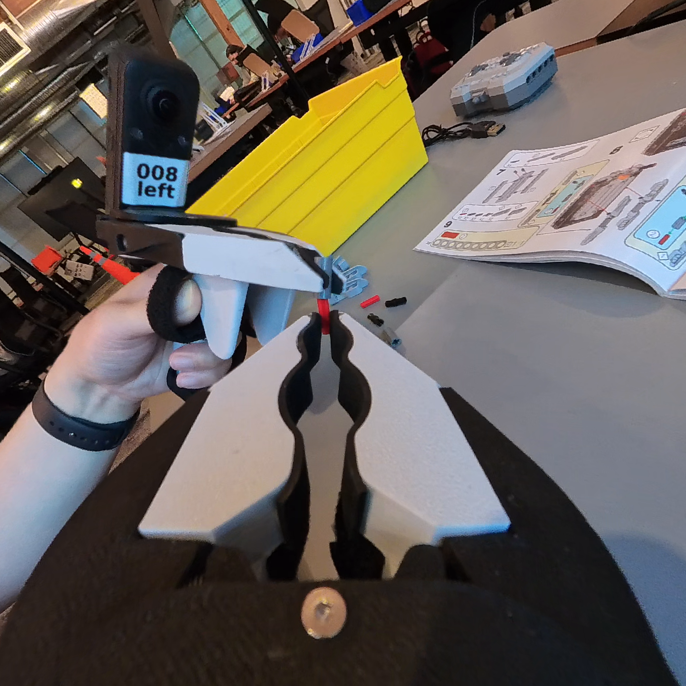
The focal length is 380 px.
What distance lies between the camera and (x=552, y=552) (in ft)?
0.202

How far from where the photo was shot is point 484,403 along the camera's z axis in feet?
0.631

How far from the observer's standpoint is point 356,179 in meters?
0.388

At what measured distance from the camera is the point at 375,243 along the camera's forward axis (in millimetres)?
373

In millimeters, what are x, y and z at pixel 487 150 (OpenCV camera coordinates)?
(137, -184, 370)

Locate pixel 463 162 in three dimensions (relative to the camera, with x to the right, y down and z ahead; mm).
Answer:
(117, -177, 381)

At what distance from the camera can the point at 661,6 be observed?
0.368m

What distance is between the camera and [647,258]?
180mm

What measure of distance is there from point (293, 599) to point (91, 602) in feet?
0.097

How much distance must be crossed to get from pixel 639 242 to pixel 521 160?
0.564 ft

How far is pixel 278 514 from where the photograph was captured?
0.069 metres

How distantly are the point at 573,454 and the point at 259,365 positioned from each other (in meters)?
0.132

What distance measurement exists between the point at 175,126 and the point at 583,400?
25.5 centimetres

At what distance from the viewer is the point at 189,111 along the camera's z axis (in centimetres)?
22.0

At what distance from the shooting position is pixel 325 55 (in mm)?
2841

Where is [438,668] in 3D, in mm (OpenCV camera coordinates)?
(11, 38, 45)
